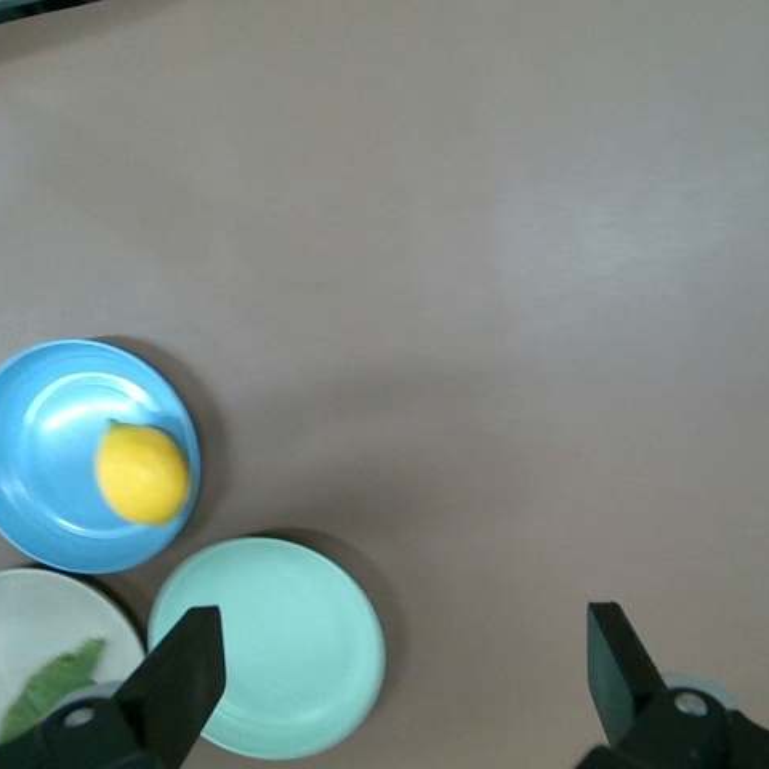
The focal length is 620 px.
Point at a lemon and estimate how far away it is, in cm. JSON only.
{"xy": [141, 475], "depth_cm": 46.9}
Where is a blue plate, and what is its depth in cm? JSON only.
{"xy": [36, 434], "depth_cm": 52.5}
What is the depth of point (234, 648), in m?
0.54
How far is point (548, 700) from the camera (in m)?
0.53
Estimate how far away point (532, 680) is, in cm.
53.2
